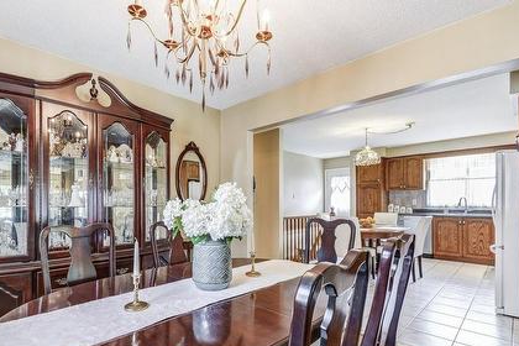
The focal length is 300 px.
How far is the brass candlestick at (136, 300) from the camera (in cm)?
125.6
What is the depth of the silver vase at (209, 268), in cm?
148.4
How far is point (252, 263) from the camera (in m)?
1.90
